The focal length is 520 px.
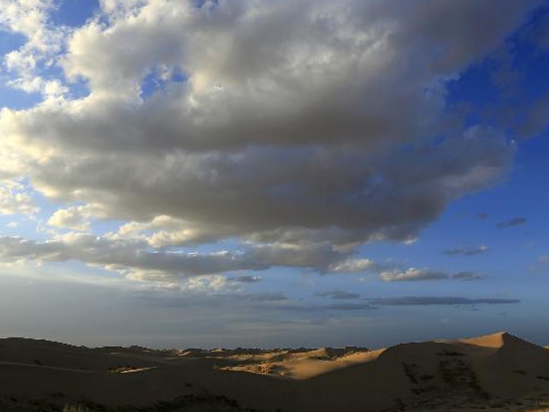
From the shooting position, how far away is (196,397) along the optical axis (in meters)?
29.2

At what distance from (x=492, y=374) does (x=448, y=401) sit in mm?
8302

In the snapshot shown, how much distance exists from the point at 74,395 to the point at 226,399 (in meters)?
7.95

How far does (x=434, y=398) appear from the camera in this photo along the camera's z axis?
115 feet

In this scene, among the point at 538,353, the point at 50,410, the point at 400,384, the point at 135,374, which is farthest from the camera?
the point at 538,353

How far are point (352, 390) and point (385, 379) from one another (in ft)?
14.3

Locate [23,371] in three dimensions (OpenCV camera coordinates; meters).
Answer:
(-12.81, 8.68, 28.21)

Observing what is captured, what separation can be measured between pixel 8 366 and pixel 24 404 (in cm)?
428

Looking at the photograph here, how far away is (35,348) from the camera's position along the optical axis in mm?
47667

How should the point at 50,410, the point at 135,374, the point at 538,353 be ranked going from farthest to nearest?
the point at 538,353 > the point at 135,374 > the point at 50,410

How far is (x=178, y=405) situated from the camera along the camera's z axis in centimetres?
2775

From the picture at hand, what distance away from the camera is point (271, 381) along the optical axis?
109 ft

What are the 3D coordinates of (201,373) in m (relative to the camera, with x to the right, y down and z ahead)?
(-4.38, 10.42, 32.15)

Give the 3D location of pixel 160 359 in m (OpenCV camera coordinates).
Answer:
(-11.31, 15.68, 53.39)

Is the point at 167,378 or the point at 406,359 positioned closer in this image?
the point at 167,378

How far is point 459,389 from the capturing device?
37.1 meters

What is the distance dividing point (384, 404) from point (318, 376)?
5.05 m

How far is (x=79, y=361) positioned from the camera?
1783 inches

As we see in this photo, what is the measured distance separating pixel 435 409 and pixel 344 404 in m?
5.94

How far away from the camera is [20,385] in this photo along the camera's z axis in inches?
1056

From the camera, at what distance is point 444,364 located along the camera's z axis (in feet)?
140

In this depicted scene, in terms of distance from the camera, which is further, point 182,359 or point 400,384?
point 182,359

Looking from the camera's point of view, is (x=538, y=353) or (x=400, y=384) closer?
(x=400, y=384)
